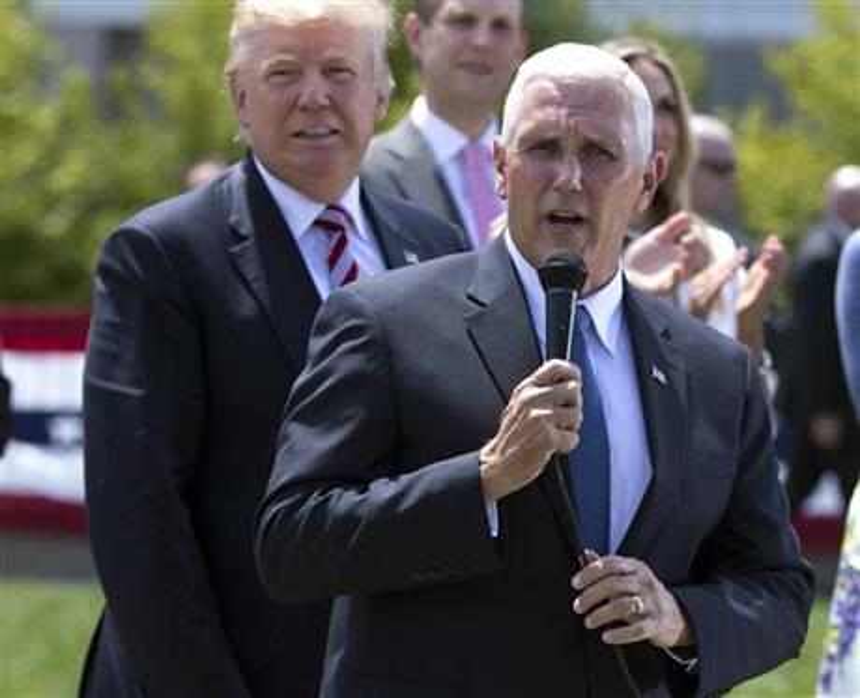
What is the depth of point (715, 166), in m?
19.062
